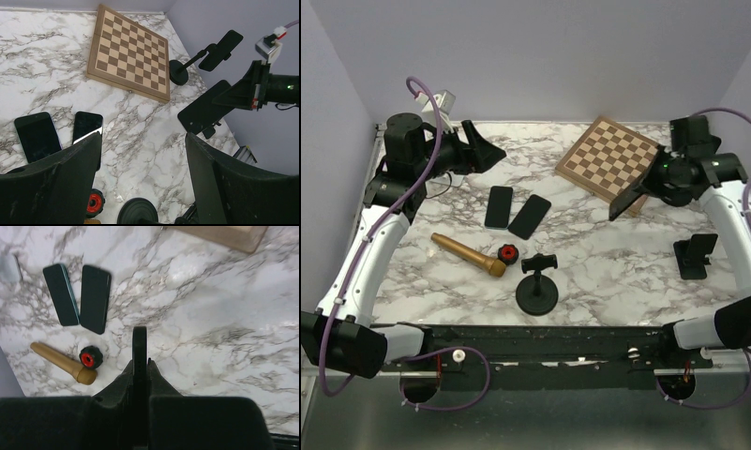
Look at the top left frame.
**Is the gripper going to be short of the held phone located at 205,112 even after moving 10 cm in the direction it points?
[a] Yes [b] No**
[a]

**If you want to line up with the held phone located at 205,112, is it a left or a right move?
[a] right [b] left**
[a]

